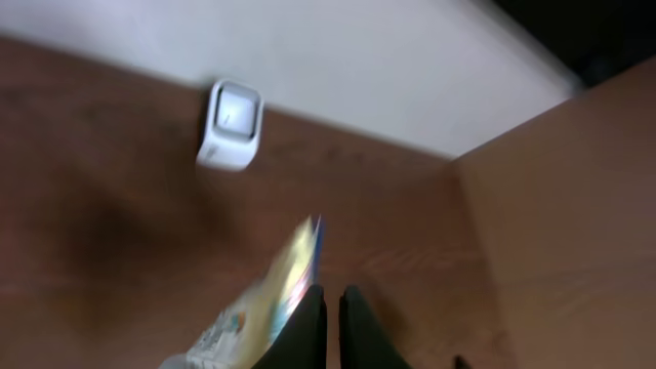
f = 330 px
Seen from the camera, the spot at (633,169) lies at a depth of 74.2 centimeters.
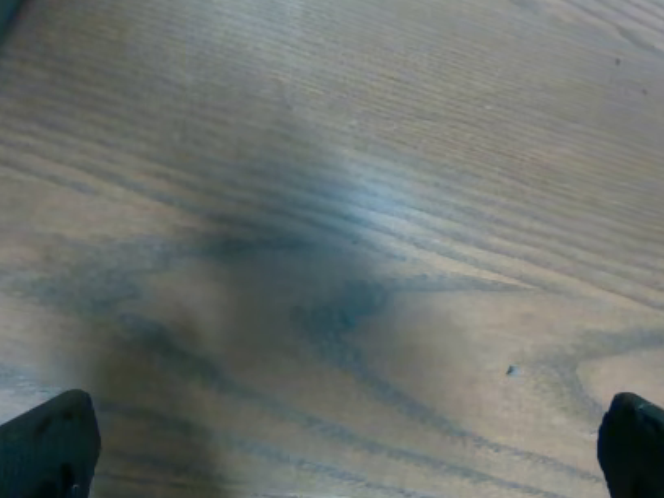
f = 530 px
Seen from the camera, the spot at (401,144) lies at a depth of 25.8 centimeters.
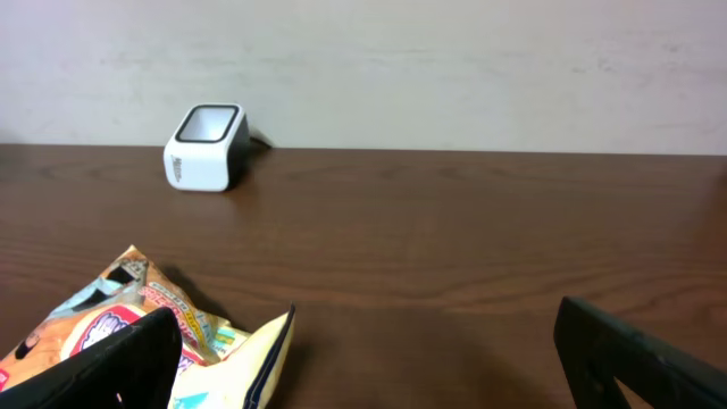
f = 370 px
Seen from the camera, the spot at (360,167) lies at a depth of 55.4 centimeters.
